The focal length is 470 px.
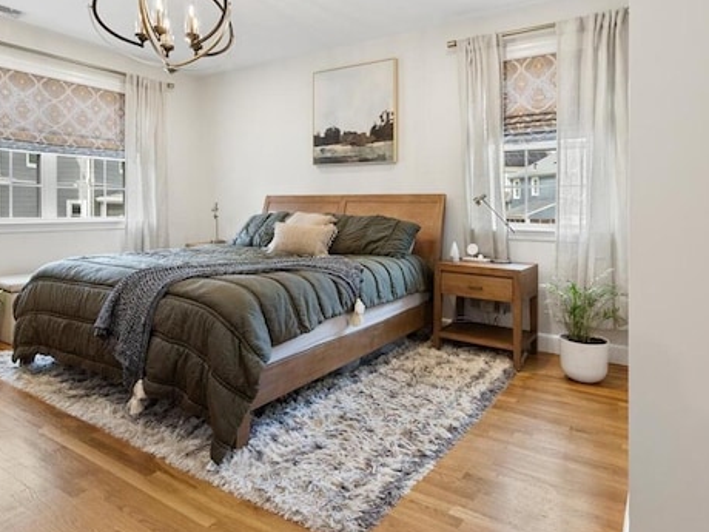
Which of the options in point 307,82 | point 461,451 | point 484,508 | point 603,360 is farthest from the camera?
point 307,82

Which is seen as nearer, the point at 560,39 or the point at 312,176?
the point at 560,39

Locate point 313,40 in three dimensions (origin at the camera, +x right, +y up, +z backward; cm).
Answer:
(-37, 205, -427)

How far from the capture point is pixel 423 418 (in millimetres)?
2343

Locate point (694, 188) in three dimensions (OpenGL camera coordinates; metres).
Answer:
(0.83, 0.19, -1.14)

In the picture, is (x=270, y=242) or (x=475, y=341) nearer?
(x=475, y=341)

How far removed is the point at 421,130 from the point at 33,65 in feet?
11.1

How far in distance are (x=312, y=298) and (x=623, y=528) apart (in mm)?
1534

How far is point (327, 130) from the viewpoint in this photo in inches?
176

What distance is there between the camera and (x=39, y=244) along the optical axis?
166 inches

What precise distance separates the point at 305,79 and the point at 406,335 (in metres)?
2.75

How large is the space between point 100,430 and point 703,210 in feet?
8.18

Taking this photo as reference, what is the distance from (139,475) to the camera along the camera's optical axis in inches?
73.3

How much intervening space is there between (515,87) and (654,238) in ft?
8.95

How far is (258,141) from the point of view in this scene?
5.07 m

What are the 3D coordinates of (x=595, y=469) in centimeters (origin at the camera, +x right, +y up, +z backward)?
(98, -83, -190)

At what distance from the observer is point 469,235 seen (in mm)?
3767

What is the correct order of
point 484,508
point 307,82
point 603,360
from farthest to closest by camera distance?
point 307,82
point 603,360
point 484,508

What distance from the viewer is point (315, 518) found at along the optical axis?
1.59 metres

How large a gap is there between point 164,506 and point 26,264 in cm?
341

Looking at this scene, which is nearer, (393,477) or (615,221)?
(393,477)

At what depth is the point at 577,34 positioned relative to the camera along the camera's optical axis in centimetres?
323

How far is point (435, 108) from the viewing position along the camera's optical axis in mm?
3909
